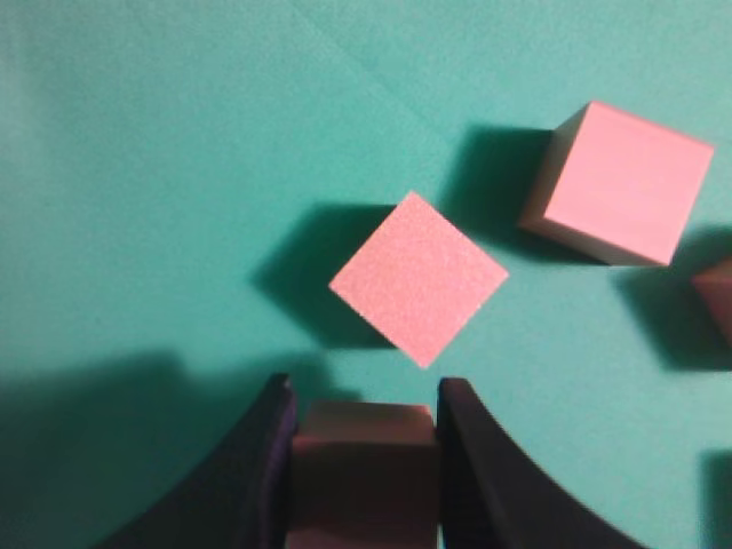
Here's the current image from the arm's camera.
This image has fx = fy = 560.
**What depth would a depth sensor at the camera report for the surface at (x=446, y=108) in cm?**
16.5 cm

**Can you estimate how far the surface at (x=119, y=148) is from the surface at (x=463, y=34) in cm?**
10.8 cm

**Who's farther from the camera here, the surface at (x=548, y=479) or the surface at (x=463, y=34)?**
the surface at (x=463, y=34)

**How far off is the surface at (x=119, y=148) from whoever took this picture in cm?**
17.0 cm

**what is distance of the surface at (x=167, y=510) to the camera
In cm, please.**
7.1 cm

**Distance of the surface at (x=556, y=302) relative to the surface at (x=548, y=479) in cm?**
8.5 cm

